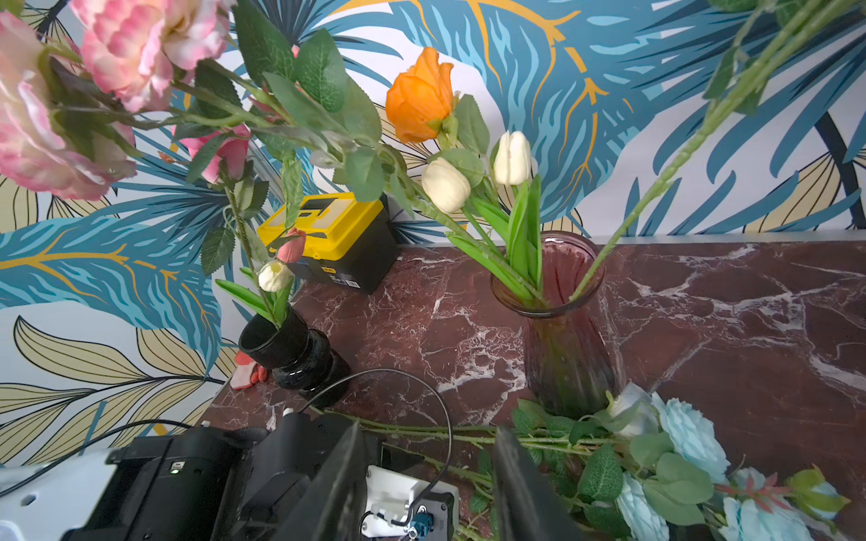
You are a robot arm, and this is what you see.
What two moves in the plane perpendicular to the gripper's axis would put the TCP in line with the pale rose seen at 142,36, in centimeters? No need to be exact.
Left by 12 cm, up by 11 cm
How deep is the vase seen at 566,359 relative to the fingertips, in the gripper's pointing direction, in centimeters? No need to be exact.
About 18 cm
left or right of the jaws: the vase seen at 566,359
Right
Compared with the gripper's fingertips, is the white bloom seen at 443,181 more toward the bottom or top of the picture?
Top
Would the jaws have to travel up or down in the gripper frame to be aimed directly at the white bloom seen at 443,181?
Up
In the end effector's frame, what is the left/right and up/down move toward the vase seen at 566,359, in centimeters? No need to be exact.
Right by 15 cm, down by 13 cm
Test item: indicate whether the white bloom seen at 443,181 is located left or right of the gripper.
Right
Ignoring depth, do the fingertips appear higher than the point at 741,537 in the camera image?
Yes
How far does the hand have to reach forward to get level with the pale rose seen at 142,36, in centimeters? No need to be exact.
About 9 cm
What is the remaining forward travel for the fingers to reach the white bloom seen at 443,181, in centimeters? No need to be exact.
About 20 cm
